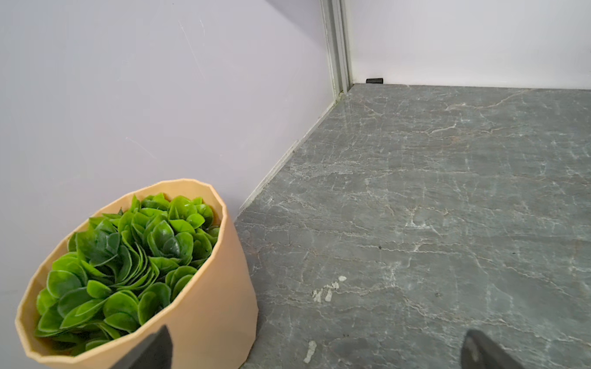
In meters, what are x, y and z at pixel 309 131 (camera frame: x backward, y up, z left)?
(-0.578, 0.098, -0.030)

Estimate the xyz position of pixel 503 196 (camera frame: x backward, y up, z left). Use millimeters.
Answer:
(-312, -12, -228)

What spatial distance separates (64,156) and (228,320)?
205mm

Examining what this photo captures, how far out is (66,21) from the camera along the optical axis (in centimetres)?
25.8

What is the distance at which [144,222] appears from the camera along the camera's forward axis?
0.222 metres

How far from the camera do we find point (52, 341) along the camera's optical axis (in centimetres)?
18.3

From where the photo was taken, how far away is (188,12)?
34.7cm

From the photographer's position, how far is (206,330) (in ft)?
0.629

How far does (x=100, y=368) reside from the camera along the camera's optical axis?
0.159 metres

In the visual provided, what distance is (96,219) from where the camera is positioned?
23.0 cm

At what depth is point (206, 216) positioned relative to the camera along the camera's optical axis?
0.248 metres

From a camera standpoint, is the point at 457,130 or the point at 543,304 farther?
the point at 457,130

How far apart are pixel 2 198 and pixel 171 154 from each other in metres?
0.148

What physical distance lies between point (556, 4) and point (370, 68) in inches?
11.72

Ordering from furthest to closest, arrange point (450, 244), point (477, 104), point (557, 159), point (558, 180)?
point (477, 104)
point (557, 159)
point (558, 180)
point (450, 244)

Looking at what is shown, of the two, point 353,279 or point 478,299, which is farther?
point 353,279

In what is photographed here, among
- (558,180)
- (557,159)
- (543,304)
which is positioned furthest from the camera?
(557,159)

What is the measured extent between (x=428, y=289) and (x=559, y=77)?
1.407 feet

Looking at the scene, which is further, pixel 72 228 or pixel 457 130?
pixel 457 130

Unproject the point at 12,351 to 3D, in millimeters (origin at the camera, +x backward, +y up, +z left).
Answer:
(-260, -133, 239)

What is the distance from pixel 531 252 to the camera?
0.850ft

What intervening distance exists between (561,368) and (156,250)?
0.944 feet

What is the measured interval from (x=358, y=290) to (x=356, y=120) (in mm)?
304
